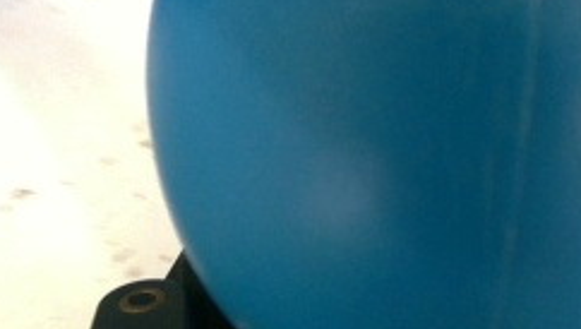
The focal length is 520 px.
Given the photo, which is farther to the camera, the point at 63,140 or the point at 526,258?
the point at 63,140

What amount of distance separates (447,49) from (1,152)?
28.5cm

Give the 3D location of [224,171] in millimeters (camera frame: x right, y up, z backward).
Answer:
(-7, -1, -57)

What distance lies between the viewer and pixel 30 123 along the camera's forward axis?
0.948ft

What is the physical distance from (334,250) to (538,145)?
0.073ft

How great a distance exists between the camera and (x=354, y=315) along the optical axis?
5.4 cm

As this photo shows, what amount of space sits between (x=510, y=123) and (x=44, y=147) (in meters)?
0.276

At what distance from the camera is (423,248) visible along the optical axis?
0.164ft

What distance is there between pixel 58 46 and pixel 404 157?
0.310 meters

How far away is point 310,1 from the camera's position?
0.049m

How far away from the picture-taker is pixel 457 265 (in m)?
0.050

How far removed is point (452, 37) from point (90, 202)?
24.5 centimetres

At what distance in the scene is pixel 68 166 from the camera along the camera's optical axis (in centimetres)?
27.4

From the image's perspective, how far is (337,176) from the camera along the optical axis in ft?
0.167

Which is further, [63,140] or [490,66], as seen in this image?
[63,140]

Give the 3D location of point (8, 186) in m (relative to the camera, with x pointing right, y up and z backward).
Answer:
(-0.138, -0.011, -0.271)

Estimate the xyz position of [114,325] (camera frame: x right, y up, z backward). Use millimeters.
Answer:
(-25, -23, -75)

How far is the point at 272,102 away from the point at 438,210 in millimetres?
19

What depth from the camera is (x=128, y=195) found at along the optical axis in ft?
0.862

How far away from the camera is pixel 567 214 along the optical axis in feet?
0.154
